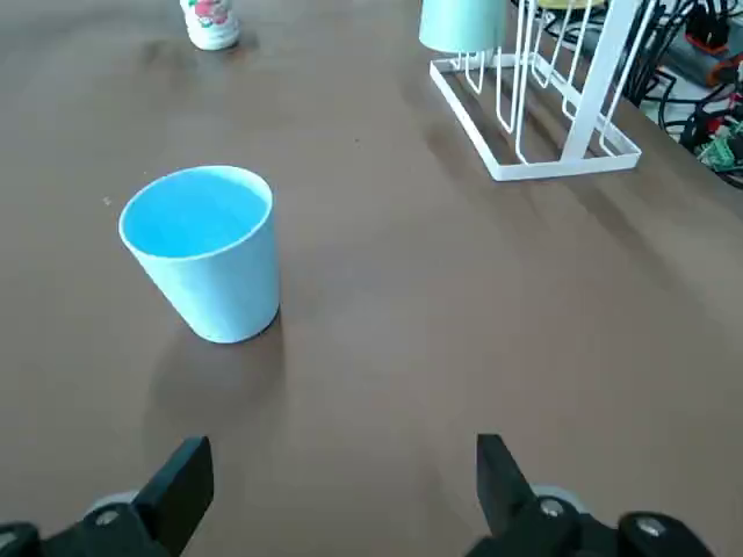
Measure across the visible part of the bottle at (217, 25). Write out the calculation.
Physical span ≈ 6.4 cm
Edges: (187, 25), (238, 25)
Apparent span = 238 − 187 = 51 px
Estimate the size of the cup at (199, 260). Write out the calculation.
Physical span ≈ 9.8 cm
Edges: (192, 168), (205, 339)
Apparent span = √((205 − 192)² + (339 − 168)²) = 171 px
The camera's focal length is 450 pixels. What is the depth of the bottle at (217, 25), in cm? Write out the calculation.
Distance = focal length × physical span ÷ apparent span = 450 × 6.4 ÷ 51 = 56.5 cm
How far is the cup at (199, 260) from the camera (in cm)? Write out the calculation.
Distance = focal length × physical span ÷ apparent span = 450 × 9.8 ÷ 171 = 25.8 cm
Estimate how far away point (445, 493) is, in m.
0.211
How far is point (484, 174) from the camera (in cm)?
38.7
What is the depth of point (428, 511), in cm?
20.6
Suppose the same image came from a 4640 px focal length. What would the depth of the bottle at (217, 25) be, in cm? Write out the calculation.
Distance = focal length × physical span ÷ apparent span = 4640 × 6.4 ÷ 51 = 582.3 cm
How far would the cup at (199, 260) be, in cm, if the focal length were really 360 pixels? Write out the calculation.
Distance = focal length × physical span ÷ apparent span = 360 × 9.8 ÷ 171 = 20.6 cm
